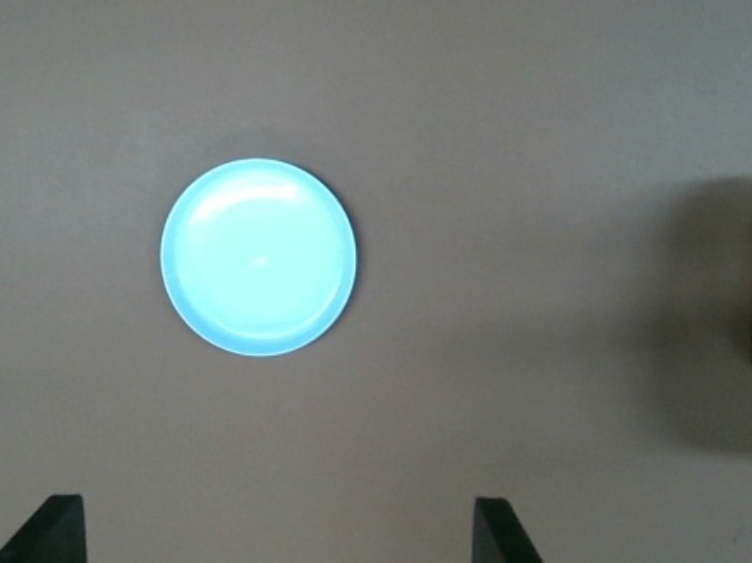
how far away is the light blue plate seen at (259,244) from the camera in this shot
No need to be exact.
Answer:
Roughly 0.63 m.
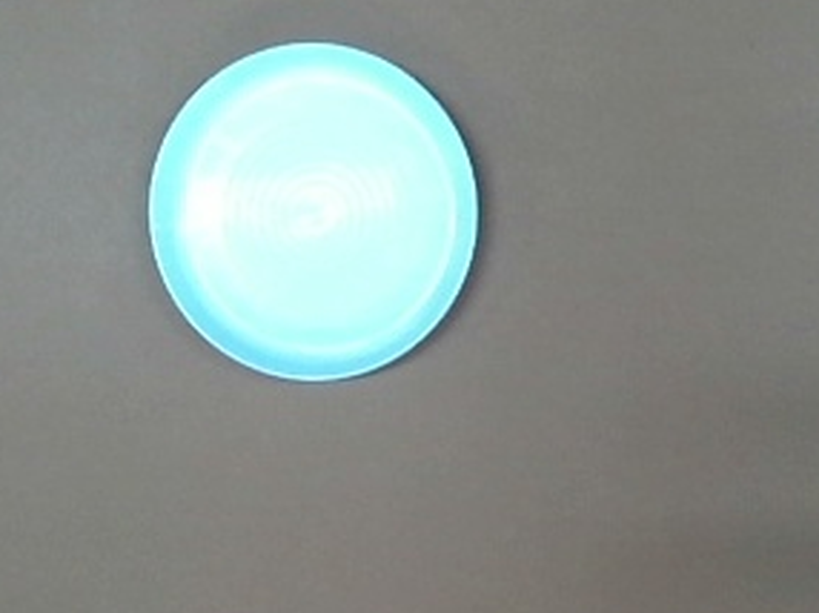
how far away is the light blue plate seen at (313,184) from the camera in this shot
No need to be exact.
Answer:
Roughly 0.63 m.
